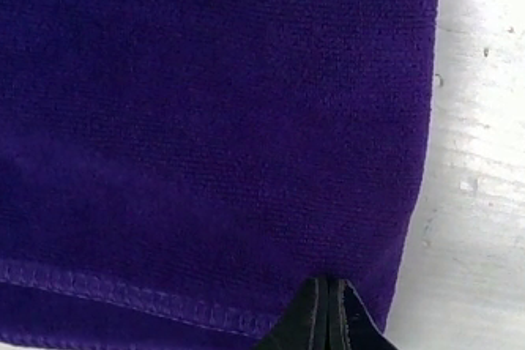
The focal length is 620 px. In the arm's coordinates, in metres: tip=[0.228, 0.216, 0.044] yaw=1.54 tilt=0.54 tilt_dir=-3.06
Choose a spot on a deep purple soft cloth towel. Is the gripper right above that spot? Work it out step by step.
Deep purple soft cloth towel: at (123, 62)
Spot straight below the gripper: (333, 268)
Gap right in the image: about -0.052 m
Gap up in the image: about 0.053 m
Image right, in the arm's axes = (cos(yaw), sin(yaw)) = (cos(1.54), sin(1.54)) = (0.031, 1.000)
Image up, in the arm's axes = (-sin(yaw), cos(yaw)) = (-1.000, 0.031)
Move = gap right * image right + gap up * image up = -0.052 * (0.031, 1.000) + 0.053 * (-1.000, 0.031) = (-0.055, -0.050) m
Target = tip + move = (0.228, 0.216) + (-0.055, -0.050) = (0.173, 0.166) m
Length of the move = sqrt((-0.055)^2 + (-0.050)^2) = 0.074 m
Lined up (within 0.02 m)? 0.074 >= 0.02, so no
